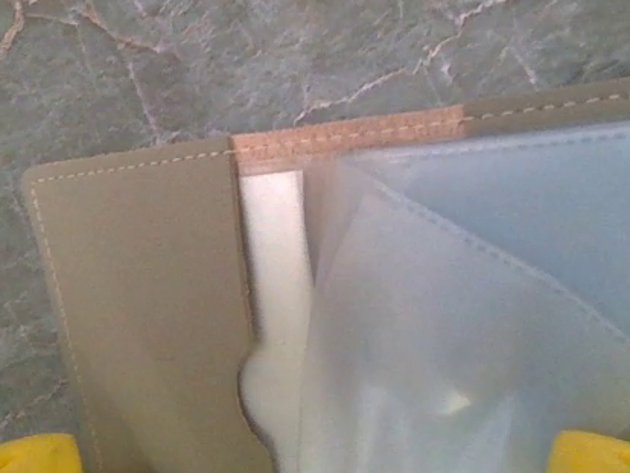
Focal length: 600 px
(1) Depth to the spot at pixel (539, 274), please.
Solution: ~93 millimeters
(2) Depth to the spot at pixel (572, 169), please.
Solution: ~87 millimeters
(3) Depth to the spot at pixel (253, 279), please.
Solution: ~119 millimeters
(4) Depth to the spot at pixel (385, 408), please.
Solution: ~108 millimeters
